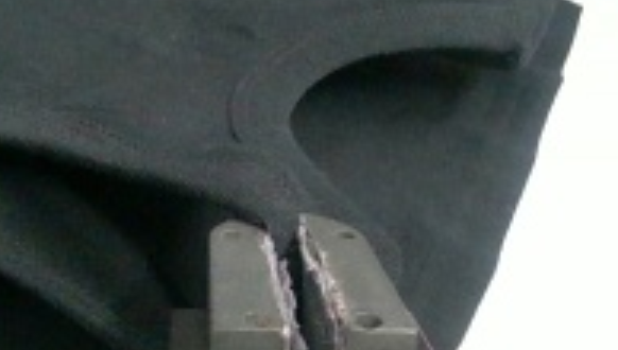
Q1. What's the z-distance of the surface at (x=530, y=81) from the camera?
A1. 0.293m or so.

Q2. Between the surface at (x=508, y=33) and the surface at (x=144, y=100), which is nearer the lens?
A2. The surface at (x=144, y=100) is nearer the lens.

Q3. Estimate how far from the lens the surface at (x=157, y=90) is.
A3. Approximately 0.216m.

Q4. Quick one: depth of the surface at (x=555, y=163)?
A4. I'd say 0.274m.

